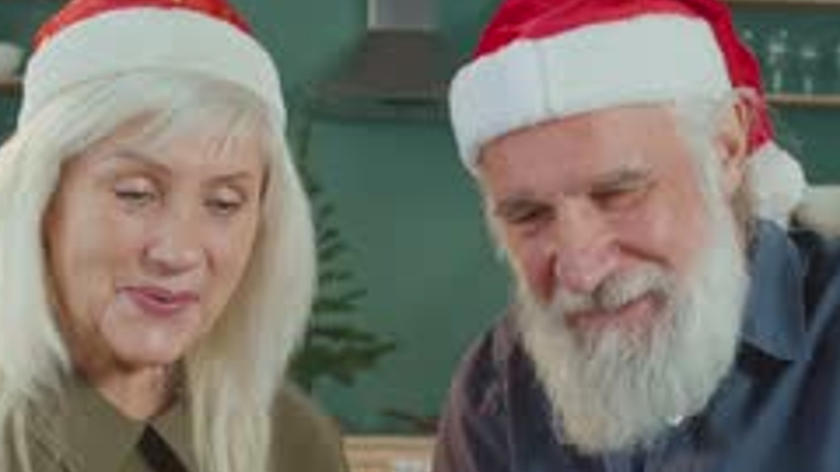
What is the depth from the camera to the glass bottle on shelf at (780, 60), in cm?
602.0
